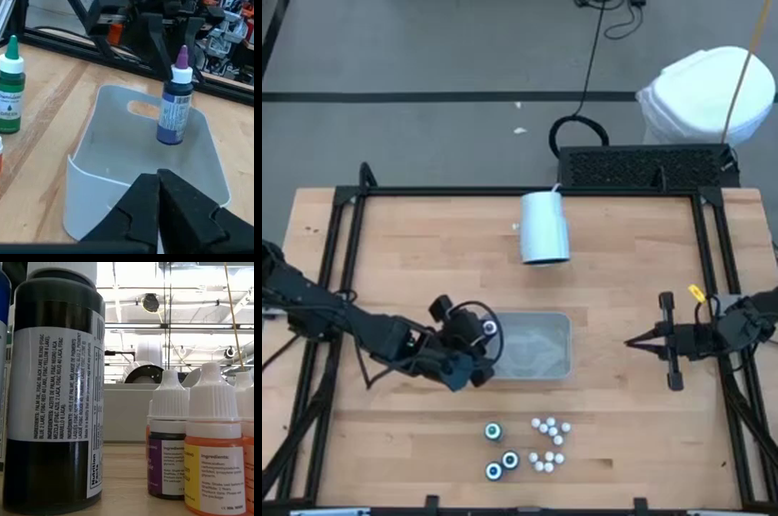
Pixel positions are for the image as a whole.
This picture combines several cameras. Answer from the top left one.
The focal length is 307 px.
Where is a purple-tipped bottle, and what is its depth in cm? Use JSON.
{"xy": [175, 106], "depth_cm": 35.5}
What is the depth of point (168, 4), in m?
0.364
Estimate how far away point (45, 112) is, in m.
0.458
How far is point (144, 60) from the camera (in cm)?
36.6
